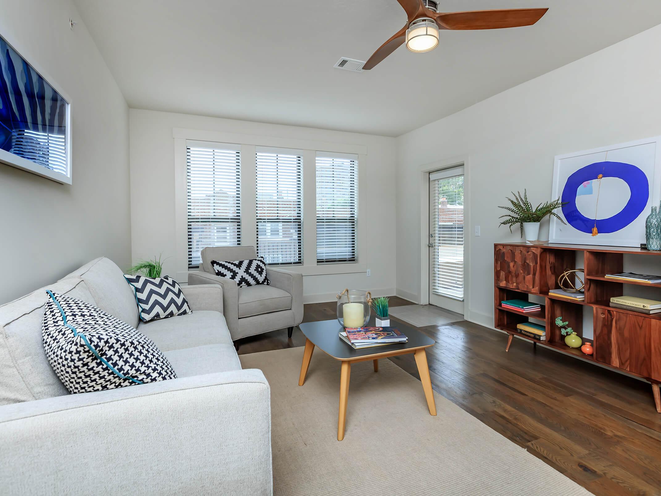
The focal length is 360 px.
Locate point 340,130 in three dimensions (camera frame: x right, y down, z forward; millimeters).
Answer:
(153, -1724, 5361)

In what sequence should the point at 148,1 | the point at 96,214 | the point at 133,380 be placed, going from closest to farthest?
the point at 133,380, the point at 148,1, the point at 96,214

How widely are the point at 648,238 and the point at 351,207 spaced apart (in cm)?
372

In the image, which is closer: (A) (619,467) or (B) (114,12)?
(A) (619,467)

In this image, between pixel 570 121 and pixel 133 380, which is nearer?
pixel 133 380

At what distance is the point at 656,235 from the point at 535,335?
3.80 feet

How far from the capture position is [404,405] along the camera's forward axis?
89.0 inches

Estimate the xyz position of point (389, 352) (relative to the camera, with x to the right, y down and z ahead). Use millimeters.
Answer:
(334, 587, 2043)

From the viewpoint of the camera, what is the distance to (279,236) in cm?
515

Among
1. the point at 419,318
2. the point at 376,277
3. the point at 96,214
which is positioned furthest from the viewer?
the point at 376,277

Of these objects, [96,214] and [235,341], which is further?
[235,341]

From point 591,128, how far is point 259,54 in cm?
280

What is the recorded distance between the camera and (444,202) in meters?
4.83

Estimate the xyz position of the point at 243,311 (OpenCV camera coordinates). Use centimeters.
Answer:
(-79, 58, 335)

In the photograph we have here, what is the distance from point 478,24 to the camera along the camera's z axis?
207 cm

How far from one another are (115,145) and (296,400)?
298 cm

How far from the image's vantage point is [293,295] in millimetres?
3695

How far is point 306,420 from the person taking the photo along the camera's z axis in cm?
211

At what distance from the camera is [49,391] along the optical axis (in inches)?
43.4

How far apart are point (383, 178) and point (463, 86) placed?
7.33 feet

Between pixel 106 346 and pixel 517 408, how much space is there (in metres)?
2.22

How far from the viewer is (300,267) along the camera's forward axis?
17.2 feet

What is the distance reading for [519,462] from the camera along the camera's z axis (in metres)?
1.68
